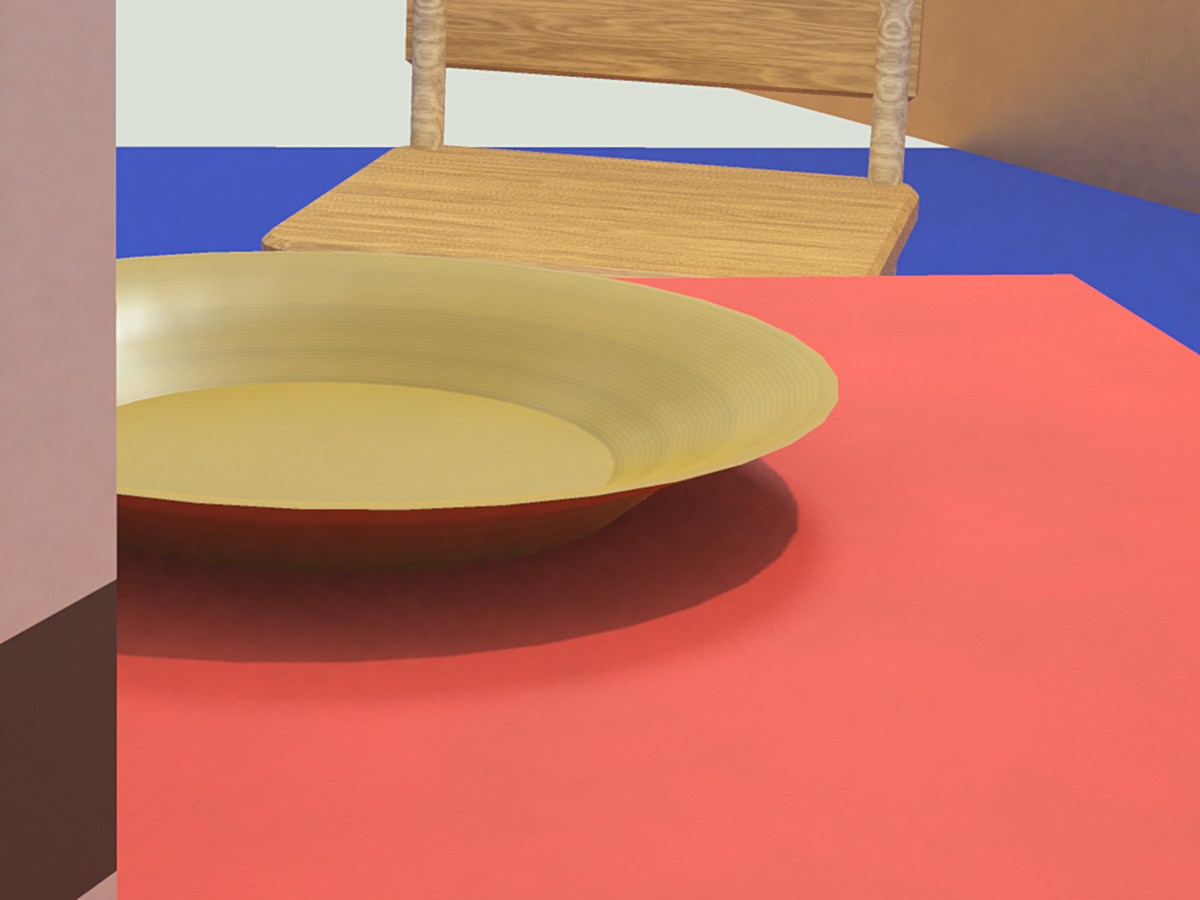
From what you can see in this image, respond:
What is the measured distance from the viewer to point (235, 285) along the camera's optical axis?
55.5 cm

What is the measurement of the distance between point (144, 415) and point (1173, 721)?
189 millimetres

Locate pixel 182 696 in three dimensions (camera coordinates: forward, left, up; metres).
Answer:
(0.400, 0.054, -0.032)

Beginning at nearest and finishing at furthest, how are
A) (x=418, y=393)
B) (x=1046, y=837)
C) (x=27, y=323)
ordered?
(x=27, y=323) → (x=1046, y=837) → (x=418, y=393)

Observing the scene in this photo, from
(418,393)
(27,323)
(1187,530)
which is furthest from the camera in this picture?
(418,393)

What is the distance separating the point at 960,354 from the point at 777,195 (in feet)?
6.072

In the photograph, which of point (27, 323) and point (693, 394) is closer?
point (27, 323)

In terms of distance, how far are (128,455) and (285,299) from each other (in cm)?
7.2

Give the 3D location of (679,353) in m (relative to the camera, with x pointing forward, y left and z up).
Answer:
(0.527, -0.013, 0.016)

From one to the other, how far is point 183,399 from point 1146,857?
0.217 metres

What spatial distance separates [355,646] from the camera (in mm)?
421

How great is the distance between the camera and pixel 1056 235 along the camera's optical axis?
4.604 metres

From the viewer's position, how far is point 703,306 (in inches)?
21.18

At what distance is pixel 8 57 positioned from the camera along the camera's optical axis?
0.199 m

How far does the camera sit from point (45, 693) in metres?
0.214

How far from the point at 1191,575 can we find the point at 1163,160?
4.484 meters

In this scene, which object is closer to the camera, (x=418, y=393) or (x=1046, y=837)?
(x=1046, y=837)

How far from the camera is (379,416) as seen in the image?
51.9 centimetres

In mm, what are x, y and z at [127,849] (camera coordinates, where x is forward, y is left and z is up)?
(353, 54, -45)

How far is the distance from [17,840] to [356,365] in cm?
33.1

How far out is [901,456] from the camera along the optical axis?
1.717ft

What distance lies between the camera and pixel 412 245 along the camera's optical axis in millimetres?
2203

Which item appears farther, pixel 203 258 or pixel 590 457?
pixel 203 258
